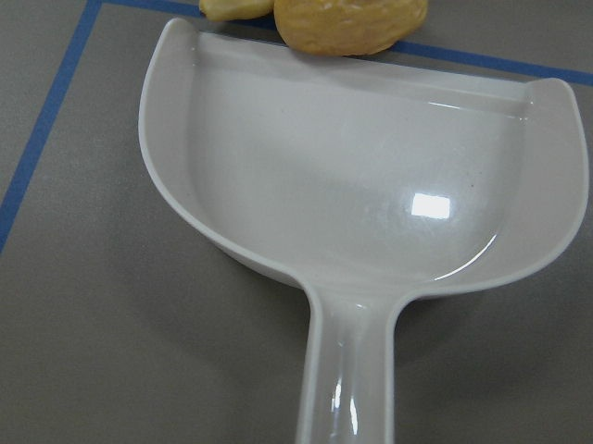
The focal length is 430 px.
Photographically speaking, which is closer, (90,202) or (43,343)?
(43,343)

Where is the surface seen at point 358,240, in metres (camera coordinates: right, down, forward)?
(0.033, 0.008, 0.235)

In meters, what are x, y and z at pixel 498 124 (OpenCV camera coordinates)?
(0.123, -0.062, 0.265)

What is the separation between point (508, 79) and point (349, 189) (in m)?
0.13

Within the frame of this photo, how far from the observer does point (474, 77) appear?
274mm

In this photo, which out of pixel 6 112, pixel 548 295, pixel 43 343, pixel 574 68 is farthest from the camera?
pixel 574 68

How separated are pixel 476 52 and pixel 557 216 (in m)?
0.13

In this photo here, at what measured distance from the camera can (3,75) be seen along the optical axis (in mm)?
261

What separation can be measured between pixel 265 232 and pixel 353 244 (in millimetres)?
48

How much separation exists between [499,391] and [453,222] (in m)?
0.09

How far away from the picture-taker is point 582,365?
0.22 metres

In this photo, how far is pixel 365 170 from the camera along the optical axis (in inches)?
9.82

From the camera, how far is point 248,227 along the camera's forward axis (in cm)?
23.5

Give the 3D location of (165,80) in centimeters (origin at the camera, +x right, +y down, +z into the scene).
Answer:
(-7.8, -8.6, 25.4)

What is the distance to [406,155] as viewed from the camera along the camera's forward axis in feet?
0.83

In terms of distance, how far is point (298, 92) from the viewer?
265mm

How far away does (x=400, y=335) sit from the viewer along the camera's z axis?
22.1cm

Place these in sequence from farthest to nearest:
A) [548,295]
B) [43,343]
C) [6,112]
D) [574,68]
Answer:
[574,68] > [6,112] > [548,295] > [43,343]

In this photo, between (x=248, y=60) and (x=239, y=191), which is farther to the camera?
(x=248, y=60)

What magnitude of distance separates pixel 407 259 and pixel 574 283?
9.3 cm

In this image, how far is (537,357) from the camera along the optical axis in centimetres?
22.0

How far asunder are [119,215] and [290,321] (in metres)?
0.11
